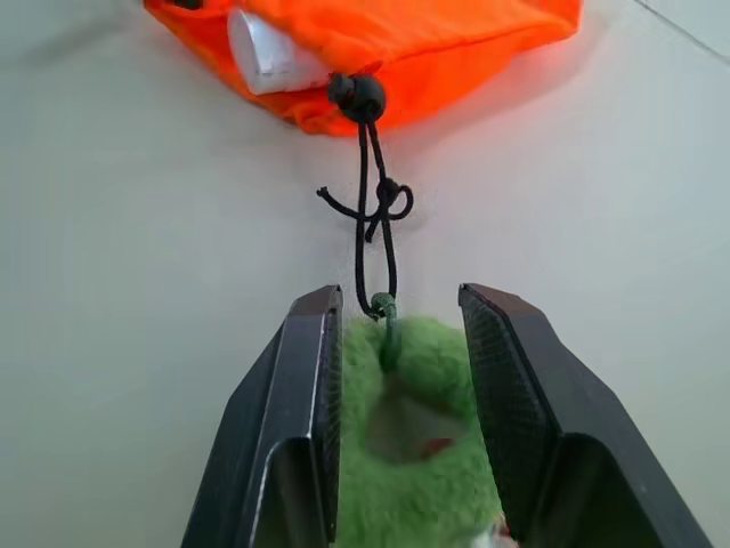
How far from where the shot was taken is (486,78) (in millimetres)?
201

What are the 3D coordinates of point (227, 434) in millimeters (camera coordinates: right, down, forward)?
(-18, 22, 61)

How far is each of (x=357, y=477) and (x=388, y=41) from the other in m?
0.14

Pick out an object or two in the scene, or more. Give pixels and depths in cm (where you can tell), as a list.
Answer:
- white tube [272, 55]: 16.4 cm
- thin black cord [376, 218]

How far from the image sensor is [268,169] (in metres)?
0.17

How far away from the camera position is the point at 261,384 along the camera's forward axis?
6.6cm

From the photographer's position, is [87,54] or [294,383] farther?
[87,54]

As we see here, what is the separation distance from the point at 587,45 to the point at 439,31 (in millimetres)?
106

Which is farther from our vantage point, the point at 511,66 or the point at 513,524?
the point at 511,66

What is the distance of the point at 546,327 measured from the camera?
0.240 feet

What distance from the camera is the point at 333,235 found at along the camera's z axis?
5.73 inches

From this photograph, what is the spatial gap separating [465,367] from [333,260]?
51mm

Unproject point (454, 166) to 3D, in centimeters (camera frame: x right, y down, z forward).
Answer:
(3.6, -4.1, 17.0)

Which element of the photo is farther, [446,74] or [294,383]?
[446,74]

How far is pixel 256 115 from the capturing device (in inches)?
7.17

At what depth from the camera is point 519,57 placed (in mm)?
217

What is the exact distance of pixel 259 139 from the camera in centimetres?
17.4
